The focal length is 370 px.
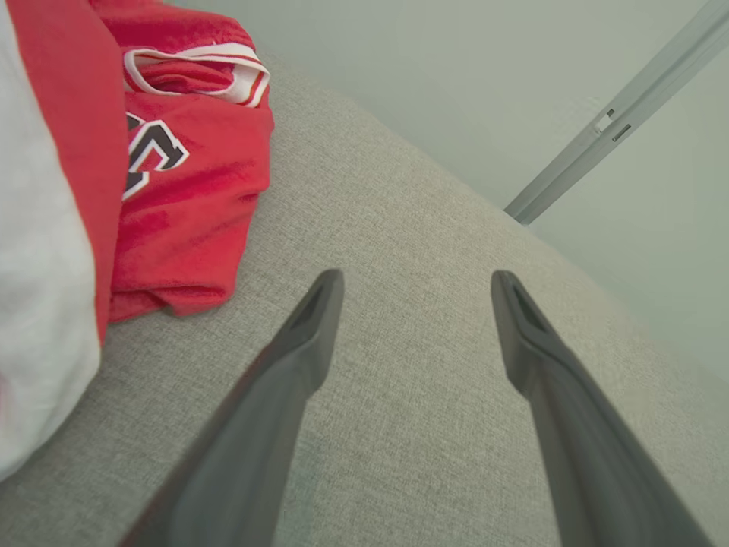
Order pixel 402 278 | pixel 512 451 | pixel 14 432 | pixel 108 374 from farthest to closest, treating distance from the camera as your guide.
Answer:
pixel 402 278 > pixel 512 451 > pixel 108 374 > pixel 14 432

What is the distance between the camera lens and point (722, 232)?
2.014 ft

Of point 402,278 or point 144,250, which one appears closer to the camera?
point 144,250

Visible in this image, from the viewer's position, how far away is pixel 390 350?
0.207 meters

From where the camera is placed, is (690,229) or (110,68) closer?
(110,68)

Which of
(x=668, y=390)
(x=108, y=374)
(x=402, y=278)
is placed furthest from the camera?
(x=668, y=390)

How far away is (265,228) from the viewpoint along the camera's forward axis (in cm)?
21.7

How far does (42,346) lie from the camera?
0.368 ft

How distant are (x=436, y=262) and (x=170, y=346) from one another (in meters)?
0.177

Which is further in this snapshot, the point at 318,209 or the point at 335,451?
the point at 318,209

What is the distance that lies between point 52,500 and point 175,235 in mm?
96

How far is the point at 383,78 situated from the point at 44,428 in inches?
26.21

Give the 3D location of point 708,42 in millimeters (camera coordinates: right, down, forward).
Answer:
(496, -336, 457)

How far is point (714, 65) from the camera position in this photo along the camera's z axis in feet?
1.570

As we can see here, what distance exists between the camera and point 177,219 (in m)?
0.157

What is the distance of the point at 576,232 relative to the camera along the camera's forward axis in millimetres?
711

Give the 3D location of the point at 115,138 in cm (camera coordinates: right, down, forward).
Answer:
(-9.4, -5.1, 14.6)

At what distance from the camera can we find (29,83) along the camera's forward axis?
0.415ft

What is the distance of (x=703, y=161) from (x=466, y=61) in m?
0.443

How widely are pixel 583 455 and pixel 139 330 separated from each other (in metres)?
0.163

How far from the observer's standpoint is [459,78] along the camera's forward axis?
60.3 cm

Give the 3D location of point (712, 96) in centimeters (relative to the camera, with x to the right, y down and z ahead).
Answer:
(54.6, -27.8, 50.2)

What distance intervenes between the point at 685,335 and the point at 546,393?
0.998 meters
